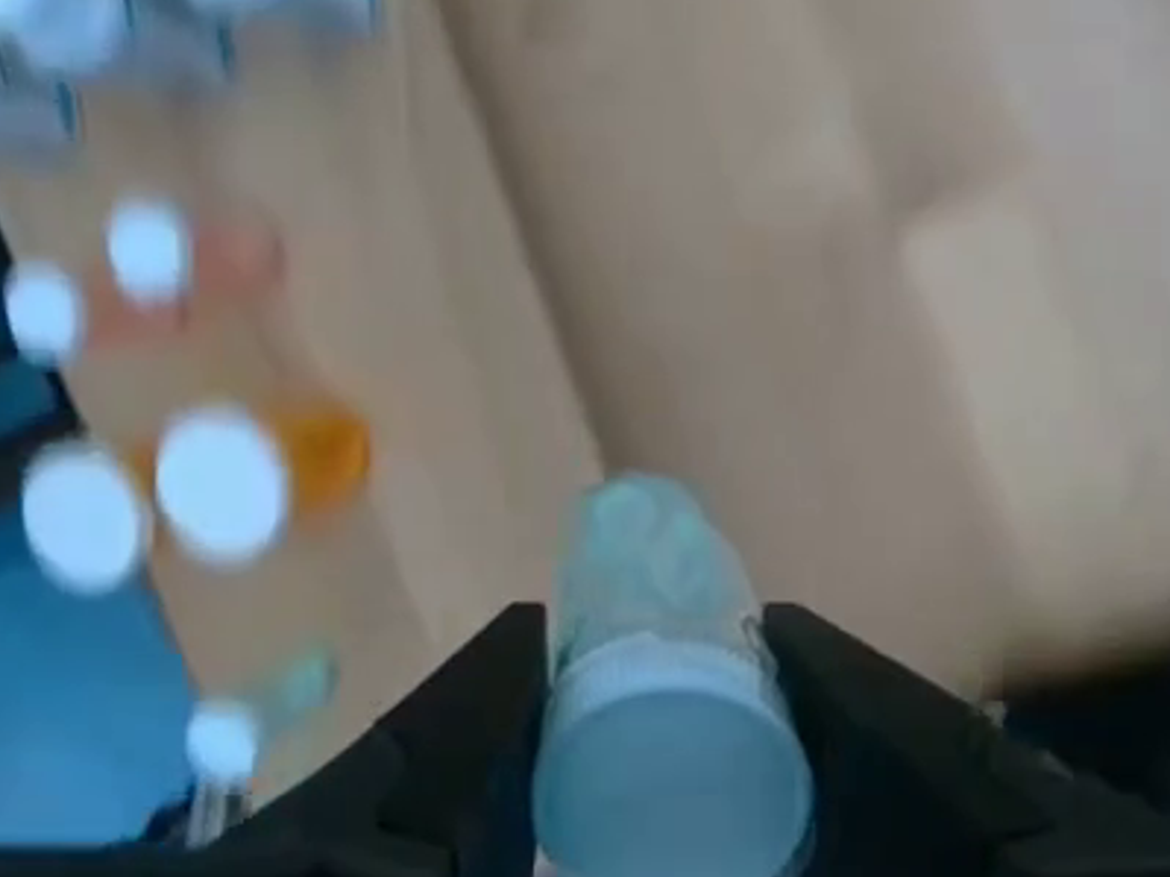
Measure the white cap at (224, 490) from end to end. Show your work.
Actual size ≈ 4.9 cm
Opposite edges: (176, 417), (264, 549)
Size in pixels = √((264 - 176)² + (549 - 417)²) = 159 px
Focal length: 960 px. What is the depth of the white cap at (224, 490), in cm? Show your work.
Depth = focal length · actual size / size in pixels = 960 · 4.9 / 159 = 29.6 cm
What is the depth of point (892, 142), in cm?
32.8
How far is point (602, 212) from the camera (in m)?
0.359
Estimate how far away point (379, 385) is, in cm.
35.0
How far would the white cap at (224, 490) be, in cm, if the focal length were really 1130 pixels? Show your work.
Depth = focal length · actual size / size in pixels = 1130 · 4.9 / 159 = 34.8 cm
